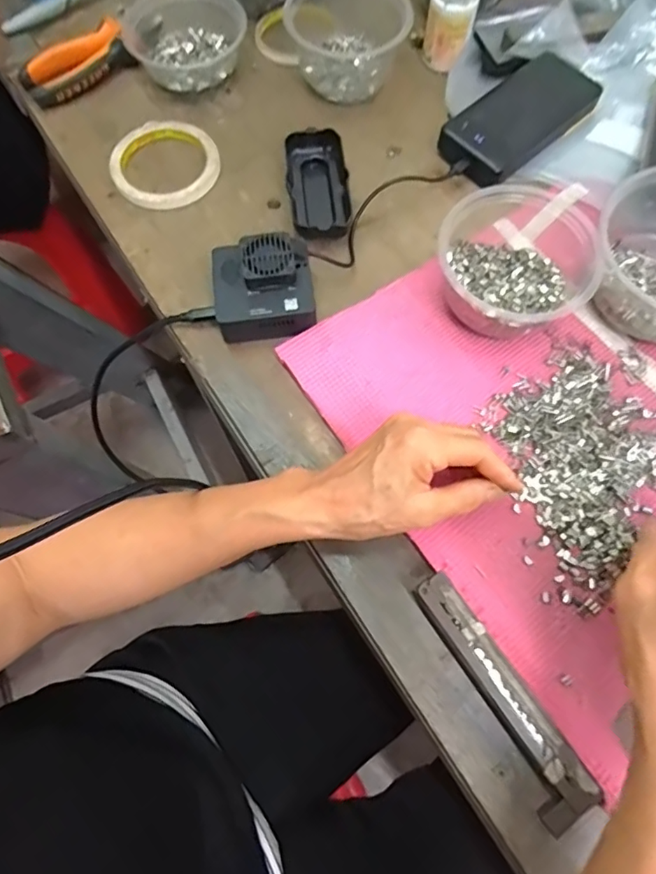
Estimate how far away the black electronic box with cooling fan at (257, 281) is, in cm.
42.3
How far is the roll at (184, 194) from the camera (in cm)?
48.8
